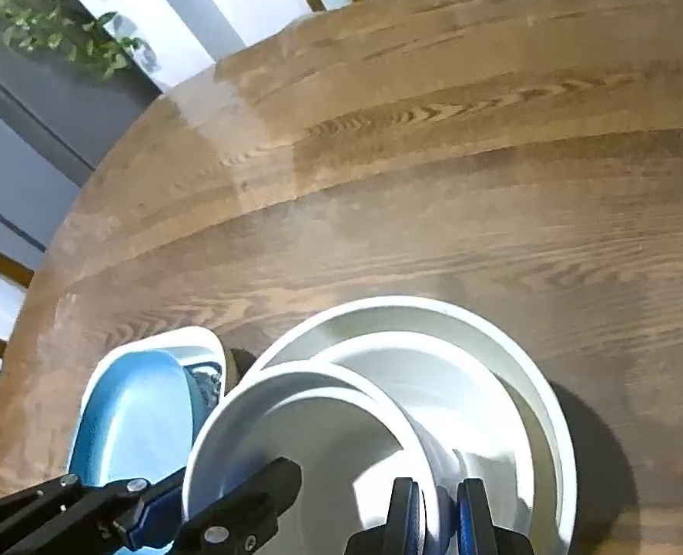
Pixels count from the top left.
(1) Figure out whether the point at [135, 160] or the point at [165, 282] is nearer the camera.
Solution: The point at [165, 282]
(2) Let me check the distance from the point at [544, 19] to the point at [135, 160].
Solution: 18.5 inches
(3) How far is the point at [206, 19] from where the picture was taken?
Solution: 49.5 inches
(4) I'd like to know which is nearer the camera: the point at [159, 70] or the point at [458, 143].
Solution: The point at [458, 143]
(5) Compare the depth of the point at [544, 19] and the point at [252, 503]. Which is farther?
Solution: The point at [544, 19]
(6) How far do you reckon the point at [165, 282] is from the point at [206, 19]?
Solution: 48.5 inches
